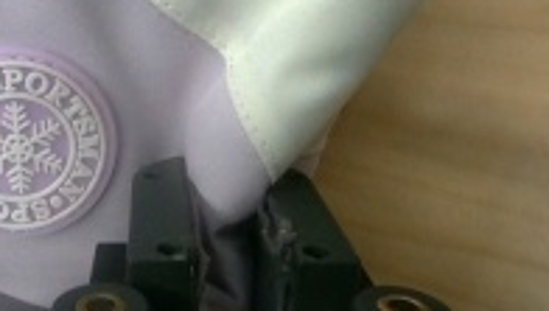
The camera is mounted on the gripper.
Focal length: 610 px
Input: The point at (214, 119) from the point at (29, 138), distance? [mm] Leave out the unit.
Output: 28
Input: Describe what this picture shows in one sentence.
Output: A black two-fingered gripper is at a pale lilac and whitish fabric item with a round emblem, lying on a wooden surface.
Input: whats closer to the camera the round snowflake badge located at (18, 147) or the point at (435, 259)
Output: round snowflake badge located at (18, 147)
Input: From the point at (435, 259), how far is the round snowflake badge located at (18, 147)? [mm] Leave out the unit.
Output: 129
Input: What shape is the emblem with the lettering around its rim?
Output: It is round.
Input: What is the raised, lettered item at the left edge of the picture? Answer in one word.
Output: Badge
